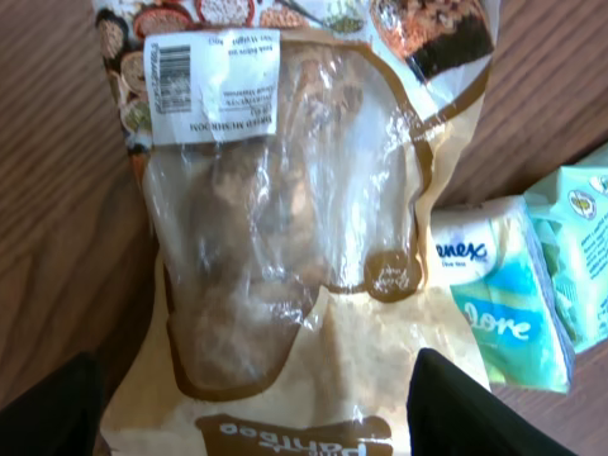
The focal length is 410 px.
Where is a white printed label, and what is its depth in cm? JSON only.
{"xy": [209, 69], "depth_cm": 13.3}
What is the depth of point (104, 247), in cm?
17.9
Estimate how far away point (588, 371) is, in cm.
21.0
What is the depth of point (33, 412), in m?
0.069
